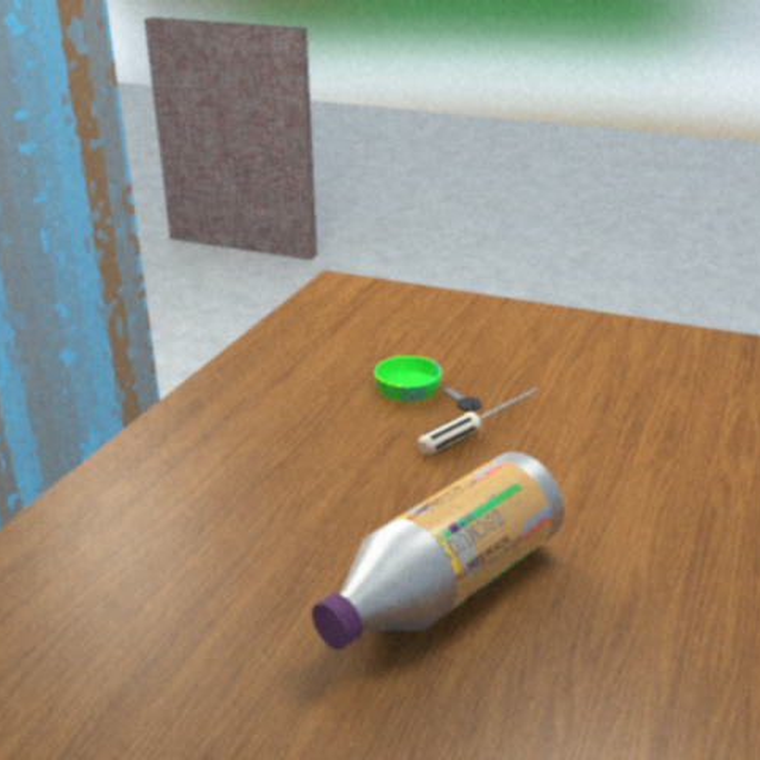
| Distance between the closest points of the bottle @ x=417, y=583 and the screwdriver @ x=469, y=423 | 8.7 cm |
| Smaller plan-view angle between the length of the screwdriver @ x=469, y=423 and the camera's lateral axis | 42 degrees |
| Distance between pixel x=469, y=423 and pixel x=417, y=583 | 25.2 cm |
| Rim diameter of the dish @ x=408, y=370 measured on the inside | 5.8 cm |
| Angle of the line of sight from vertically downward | 62 degrees |
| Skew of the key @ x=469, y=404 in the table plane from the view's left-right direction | 67 degrees |
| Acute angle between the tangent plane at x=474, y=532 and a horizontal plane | 43 degrees |
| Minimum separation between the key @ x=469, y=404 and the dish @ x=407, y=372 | 0.6 cm |
